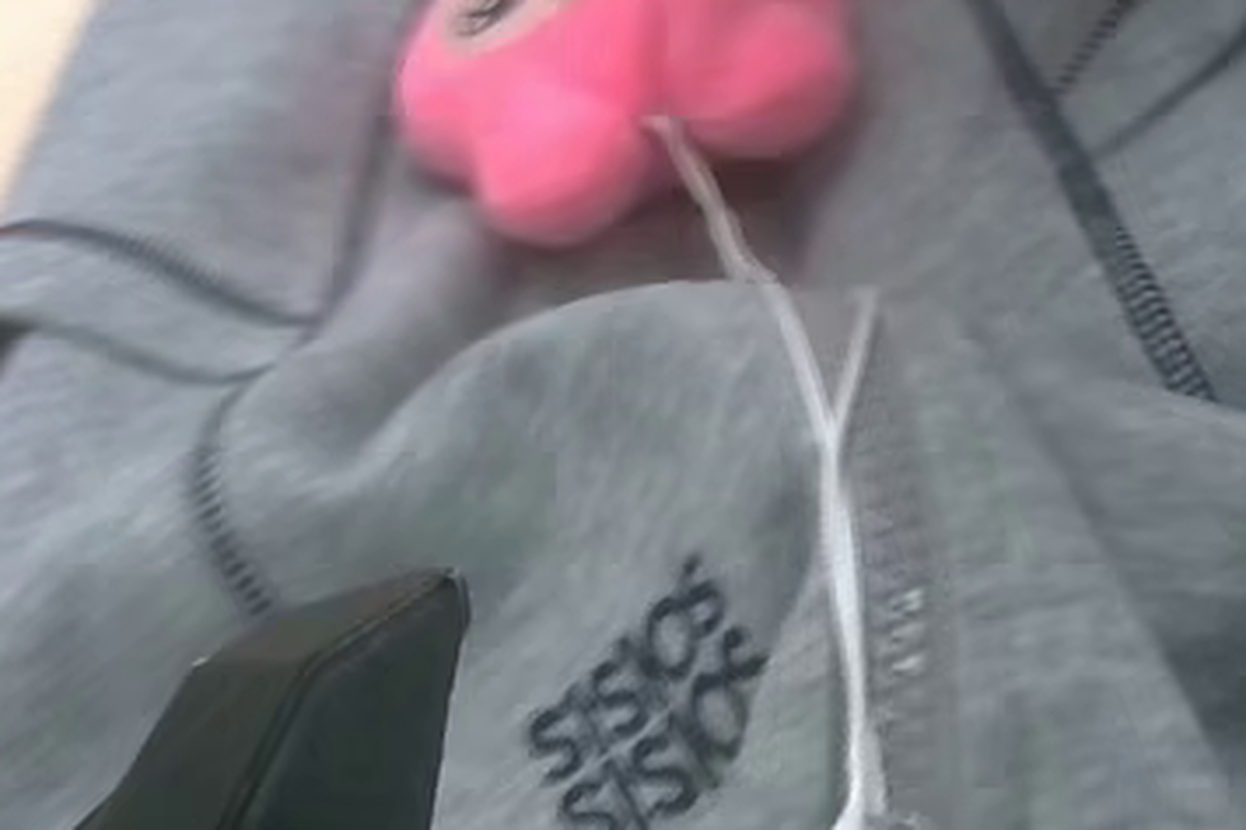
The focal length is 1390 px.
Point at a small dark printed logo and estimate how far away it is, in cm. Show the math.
Location: (645, 737)
Edge pixels: (558, 819), (746, 631)
Size in pixels = √((746 - 558)² + (819 - 631)²) = 266 px
Actual size ≈ 3.3 cm
Depth = focal length · actual size / size in pixels = 1390 · 3.3 / 266 = 17.2 cm
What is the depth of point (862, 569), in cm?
16.0
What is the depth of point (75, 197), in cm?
23.2
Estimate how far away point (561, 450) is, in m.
0.186
